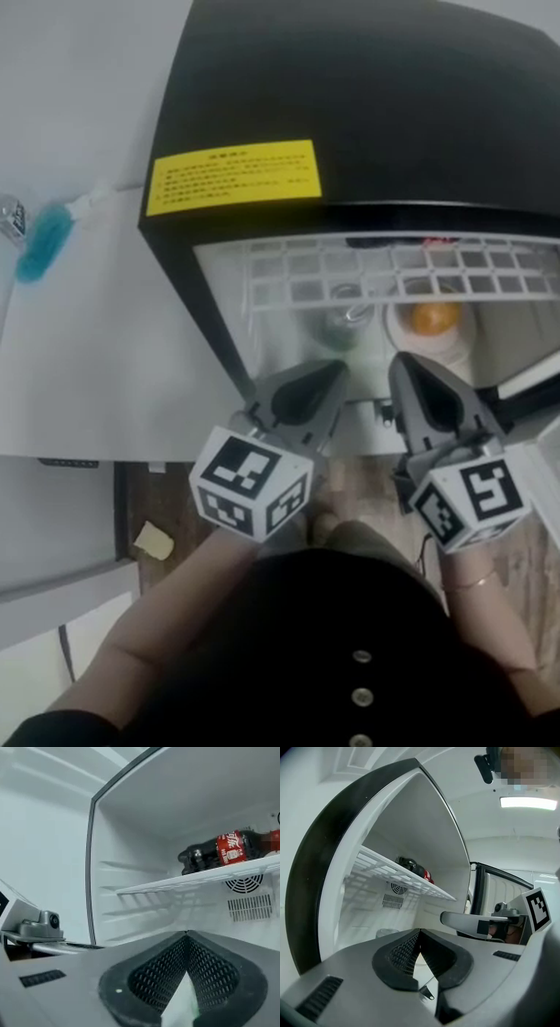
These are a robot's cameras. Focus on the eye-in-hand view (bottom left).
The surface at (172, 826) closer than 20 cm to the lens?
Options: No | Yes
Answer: No
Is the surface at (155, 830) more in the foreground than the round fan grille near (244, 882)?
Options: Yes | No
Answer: No
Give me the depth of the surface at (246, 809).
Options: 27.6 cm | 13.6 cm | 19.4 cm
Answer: 19.4 cm
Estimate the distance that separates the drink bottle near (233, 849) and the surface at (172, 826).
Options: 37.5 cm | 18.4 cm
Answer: 18.4 cm
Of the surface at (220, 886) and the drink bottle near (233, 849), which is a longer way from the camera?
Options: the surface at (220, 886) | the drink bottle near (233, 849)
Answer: the surface at (220, 886)
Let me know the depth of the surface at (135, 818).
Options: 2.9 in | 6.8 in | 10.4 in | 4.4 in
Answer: 10.4 in
